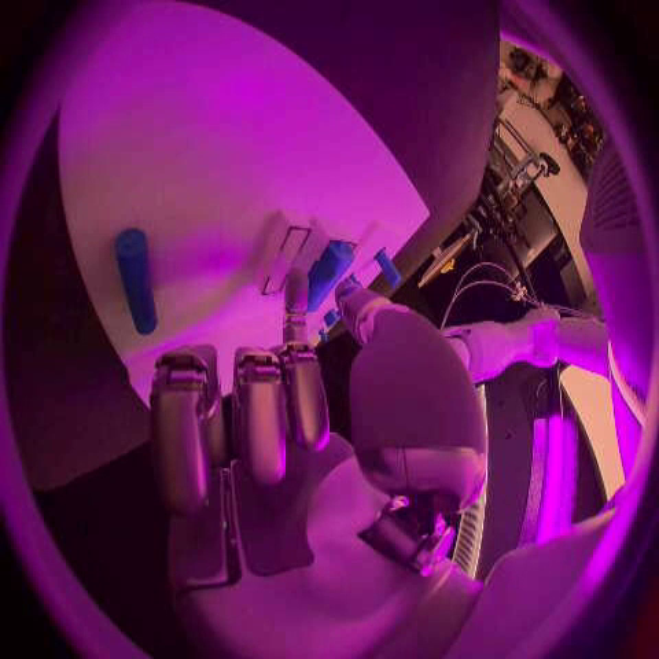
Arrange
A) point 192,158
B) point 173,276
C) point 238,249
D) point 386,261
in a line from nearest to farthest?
point 192,158 → point 173,276 → point 238,249 → point 386,261

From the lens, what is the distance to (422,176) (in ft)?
0.549

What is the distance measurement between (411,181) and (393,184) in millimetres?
35

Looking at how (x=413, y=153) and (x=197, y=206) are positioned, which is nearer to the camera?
(x=197, y=206)

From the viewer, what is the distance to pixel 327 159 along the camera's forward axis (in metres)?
0.096

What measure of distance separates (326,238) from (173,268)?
101 millimetres

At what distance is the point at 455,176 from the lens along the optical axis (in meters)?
0.214

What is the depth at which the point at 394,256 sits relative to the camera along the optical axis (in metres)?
0.327

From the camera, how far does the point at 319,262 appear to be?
0.143m

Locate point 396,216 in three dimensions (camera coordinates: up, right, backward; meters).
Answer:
(0.112, 0.089, -0.205)

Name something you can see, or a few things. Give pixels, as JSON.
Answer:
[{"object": "blue cylinder", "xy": [135, 279]}]

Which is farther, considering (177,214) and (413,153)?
(413,153)

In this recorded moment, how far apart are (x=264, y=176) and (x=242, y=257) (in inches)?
1.89

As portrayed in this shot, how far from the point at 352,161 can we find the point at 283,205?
2.12 inches

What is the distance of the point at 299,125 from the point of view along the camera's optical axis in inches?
2.79

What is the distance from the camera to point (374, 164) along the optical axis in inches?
4.70

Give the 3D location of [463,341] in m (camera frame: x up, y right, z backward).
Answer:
(-0.022, 0.297, -0.331)

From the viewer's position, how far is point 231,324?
16.4 cm
